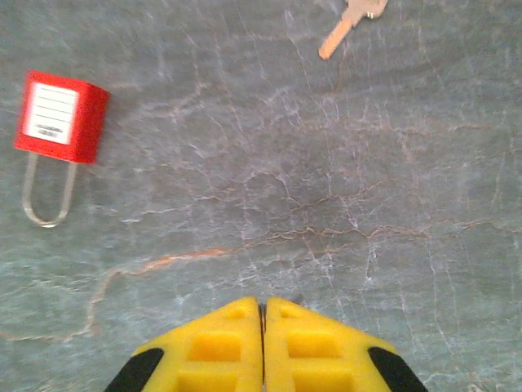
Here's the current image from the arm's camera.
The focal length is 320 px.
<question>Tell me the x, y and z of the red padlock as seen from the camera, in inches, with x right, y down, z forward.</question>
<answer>(-4.4, -1.5, 6.9)</answer>
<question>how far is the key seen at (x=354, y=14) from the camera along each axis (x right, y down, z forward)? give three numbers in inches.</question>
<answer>(1.9, -3.8, 6.7)</answer>
